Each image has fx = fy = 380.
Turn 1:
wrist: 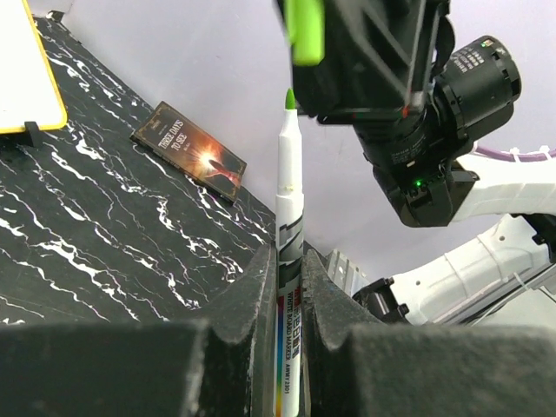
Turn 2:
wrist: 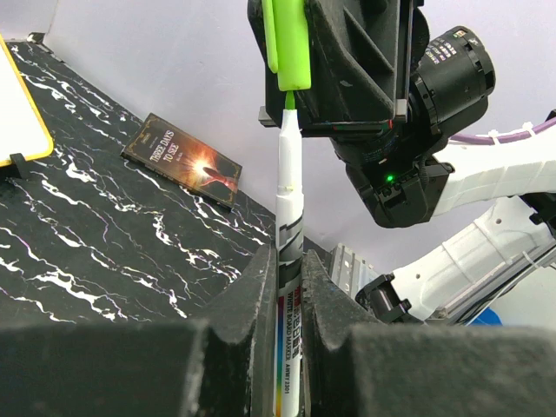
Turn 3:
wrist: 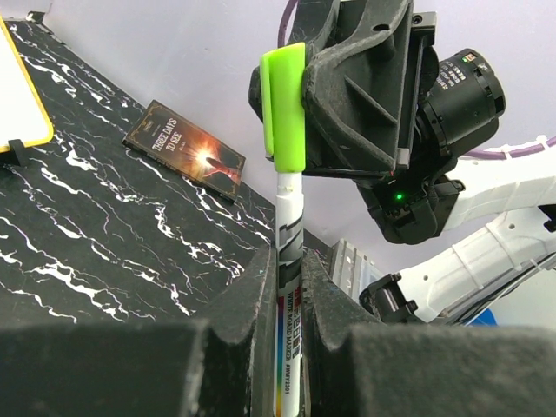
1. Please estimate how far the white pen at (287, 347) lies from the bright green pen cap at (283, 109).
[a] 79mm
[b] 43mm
a
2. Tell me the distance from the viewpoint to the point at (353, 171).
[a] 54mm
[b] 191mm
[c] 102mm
b
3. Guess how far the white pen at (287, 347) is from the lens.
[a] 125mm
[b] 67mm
a
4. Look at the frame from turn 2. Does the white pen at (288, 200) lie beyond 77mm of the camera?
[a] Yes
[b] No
a
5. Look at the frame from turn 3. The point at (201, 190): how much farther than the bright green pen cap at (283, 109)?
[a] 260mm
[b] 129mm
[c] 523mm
c
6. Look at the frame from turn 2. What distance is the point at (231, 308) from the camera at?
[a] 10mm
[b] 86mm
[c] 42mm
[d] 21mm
b
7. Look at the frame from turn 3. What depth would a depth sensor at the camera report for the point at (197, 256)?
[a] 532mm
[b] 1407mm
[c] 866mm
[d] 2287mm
a
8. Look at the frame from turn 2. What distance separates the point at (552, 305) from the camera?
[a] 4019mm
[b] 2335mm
b
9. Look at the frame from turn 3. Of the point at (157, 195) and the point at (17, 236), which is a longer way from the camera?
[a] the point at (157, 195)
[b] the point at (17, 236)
a
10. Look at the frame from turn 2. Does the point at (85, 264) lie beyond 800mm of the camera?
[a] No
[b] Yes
a
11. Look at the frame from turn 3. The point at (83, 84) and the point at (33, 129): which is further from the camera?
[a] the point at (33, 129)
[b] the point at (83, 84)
b
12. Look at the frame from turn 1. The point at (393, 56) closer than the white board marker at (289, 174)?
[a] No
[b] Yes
a
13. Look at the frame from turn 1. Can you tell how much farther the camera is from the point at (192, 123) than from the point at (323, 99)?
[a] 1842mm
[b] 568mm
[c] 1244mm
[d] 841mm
b
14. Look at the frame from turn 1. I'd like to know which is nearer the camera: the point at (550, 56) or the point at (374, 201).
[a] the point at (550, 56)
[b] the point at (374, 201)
a
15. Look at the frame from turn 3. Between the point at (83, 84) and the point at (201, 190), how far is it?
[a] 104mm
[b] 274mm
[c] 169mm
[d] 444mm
b
